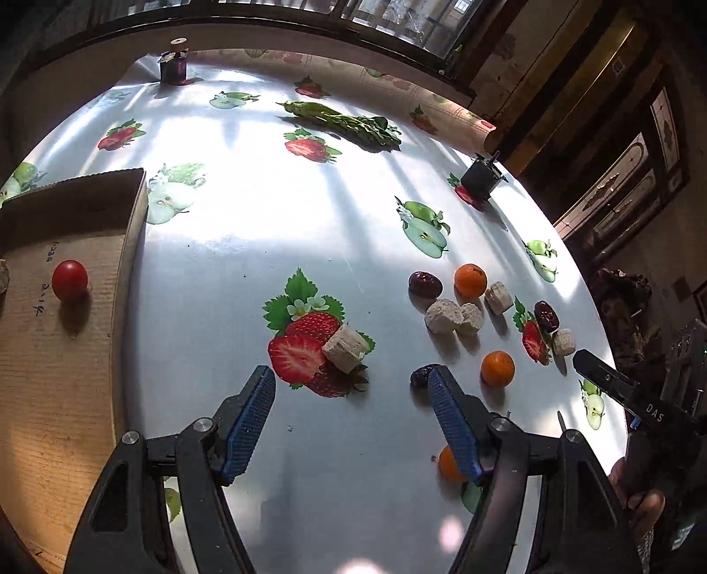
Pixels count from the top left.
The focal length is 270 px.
1. To move the orange @ (497, 368) closer to the middle of the picture, which way would it have to go, left or right? Return JSON.
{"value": "left"}
2. If the orange @ (497, 368) were knocked straight sideways toward the closer of the photo's left and right edges, which edge would it head for, left or right? Return JSON.
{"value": "right"}
